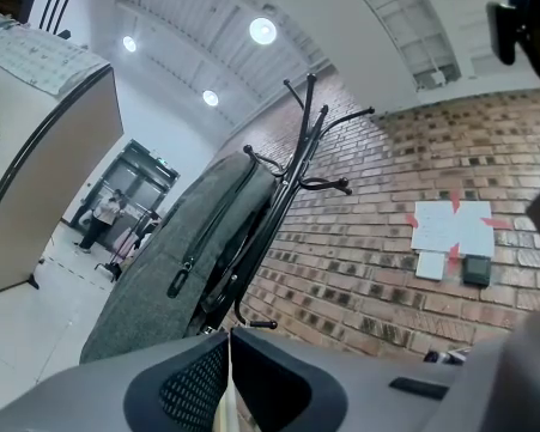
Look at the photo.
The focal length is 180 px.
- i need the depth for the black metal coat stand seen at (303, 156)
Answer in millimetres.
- 459 mm
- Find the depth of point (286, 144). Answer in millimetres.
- 1996 mm
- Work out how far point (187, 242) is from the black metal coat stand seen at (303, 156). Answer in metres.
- 0.375 m
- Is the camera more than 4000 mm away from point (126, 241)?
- no
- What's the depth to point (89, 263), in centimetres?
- 211.1 cm
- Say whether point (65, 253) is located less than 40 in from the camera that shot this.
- no
